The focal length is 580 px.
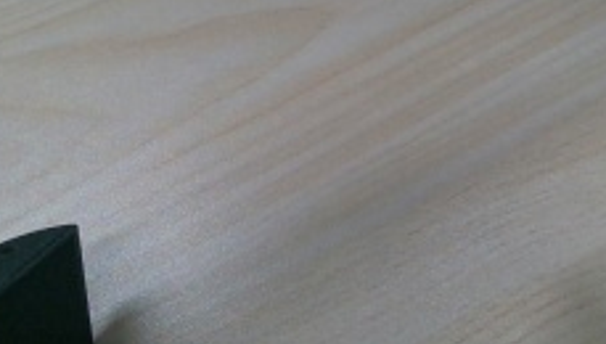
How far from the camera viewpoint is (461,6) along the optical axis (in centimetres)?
15.7

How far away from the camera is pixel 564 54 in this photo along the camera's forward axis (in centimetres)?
15.0

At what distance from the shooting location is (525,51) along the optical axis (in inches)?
5.89

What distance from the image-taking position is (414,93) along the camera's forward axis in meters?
0.143

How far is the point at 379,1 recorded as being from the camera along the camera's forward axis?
6.23 inches

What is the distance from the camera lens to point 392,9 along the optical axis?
0.514ft

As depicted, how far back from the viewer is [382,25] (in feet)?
0.504

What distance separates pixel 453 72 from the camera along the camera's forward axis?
0.477 feet
